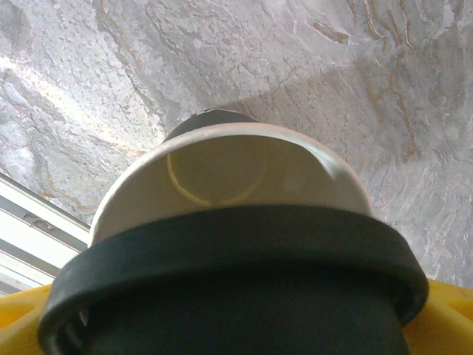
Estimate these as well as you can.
Is the small pale paper cup at (222, 174) on the gripper's right or left side?
left
the depth at the round black plastic lid at (236, 259)? Measure in inches. A rough figure will do.
2 in
would 2 in of forward travel leave the gripper short of the small pale paper cup at (222, 174)
(Y/N)
Y
